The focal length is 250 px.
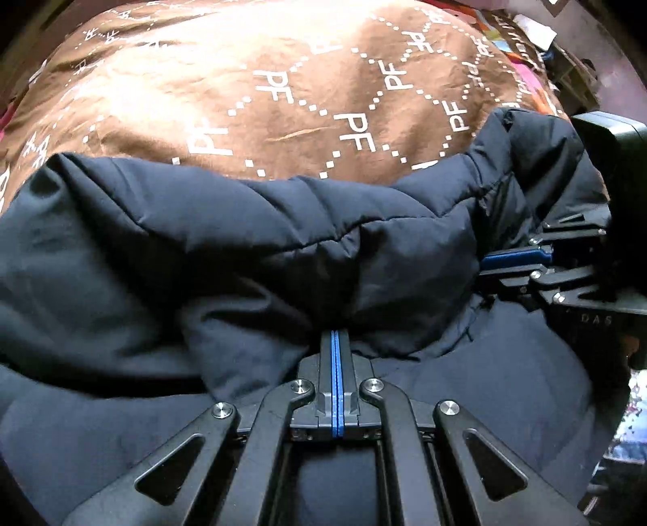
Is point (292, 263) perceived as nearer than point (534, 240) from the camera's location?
Yes

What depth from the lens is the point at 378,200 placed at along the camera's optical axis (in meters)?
0.121

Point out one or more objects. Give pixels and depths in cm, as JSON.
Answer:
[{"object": "brown blanket", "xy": [283, 81], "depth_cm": 13.2}, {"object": "navy puffer jacket", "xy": [251, 243], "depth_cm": 9.1}]

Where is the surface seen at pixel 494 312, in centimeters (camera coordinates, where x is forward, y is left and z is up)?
(14.1, -11.8, -2.8)

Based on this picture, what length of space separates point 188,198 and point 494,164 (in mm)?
205

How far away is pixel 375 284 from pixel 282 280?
46 millimetres

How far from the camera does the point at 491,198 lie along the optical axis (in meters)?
0.146

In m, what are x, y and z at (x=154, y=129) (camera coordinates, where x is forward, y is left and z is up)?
(0.097, 0.095, 0.080)

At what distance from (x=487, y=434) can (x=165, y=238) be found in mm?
126

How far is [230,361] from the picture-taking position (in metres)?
0.093

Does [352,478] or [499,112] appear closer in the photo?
[352,478]

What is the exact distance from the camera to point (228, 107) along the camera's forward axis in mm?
116

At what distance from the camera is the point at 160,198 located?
79mm

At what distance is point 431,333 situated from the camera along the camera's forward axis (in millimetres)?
136

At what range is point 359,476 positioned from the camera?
65 mm

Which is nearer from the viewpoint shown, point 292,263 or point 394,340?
point 292,263

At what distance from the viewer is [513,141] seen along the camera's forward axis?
0.476ft

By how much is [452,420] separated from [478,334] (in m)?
0.098
